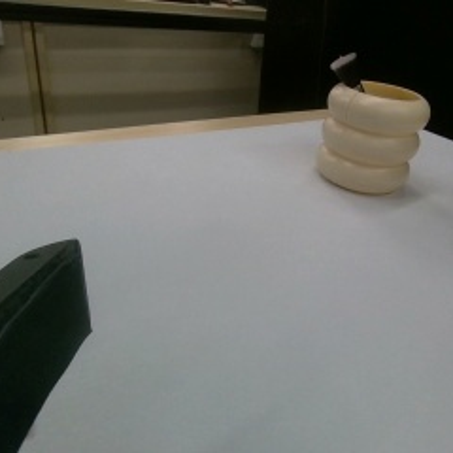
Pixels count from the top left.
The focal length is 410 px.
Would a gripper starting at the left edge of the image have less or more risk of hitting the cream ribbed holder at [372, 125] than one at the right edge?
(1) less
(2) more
(1) less
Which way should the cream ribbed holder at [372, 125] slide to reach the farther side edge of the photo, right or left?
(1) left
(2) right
(1) left
